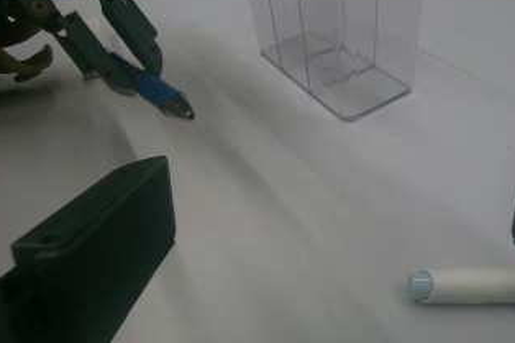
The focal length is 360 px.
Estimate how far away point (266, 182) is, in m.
0.20
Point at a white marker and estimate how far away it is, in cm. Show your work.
Location: (484, 288)
Endpoints: (491, 269), (491, 304)
Size in pixels = 304 - 269 = 35 px
Real size: about 1.3 cm
Depth = focal length * real size / size in pixels = 360 * 1.3 / 35 = 13.4 cm
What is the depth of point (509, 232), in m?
0.16
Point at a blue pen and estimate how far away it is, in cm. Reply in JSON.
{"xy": [156, 92], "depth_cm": 15.1}
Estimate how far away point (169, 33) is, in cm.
36.0
